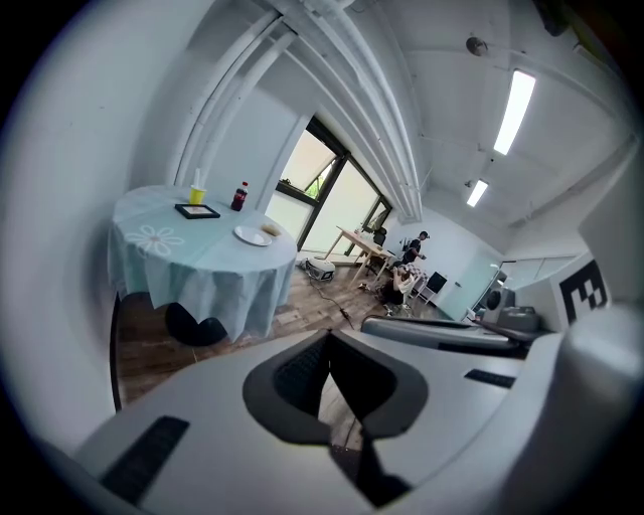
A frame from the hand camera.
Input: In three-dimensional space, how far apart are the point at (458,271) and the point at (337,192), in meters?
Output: My estimate is 3.93 m.
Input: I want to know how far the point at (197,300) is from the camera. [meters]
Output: About 0.32 m.
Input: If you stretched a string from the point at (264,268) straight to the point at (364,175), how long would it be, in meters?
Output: I'd say 2.66 m.
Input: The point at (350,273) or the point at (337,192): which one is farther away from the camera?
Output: Probably the point at (350,273).
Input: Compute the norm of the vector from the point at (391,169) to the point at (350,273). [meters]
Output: Roughly 2.02 m in a straight line.
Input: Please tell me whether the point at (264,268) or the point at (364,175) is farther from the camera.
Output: Farther: the point at (364,175)
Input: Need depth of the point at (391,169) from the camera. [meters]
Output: It's roughly 2.20 m from the lens.
